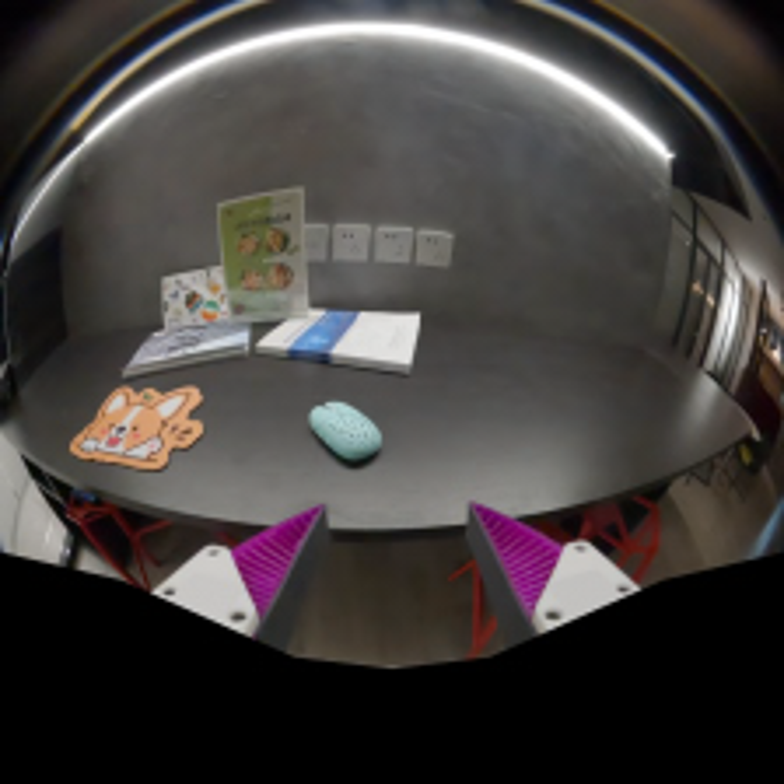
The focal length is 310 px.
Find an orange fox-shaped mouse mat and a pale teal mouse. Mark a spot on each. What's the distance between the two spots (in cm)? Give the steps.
Orange fox-shaped mouse mat: pixel (141, 428), depth ≈ 33.2 cm
Pale teal mouse: pixel (344, 432), depth ≈ 34.0 cm
Gap in the image plane ≈ 31.6 cm
Depth gap = 34.0 - 33.2 = 0.8 cm
Distance = √(gap in the image plane² + depth gap²) = √(31.6² + 0.8²) = 31.6 cm
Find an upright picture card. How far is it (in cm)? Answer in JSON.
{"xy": [260, 250], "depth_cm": 59.2}
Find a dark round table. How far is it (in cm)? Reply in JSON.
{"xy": [491, 421], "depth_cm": 42.4}
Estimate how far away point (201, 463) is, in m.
0.307
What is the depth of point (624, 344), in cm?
85.6
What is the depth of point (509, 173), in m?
0.592
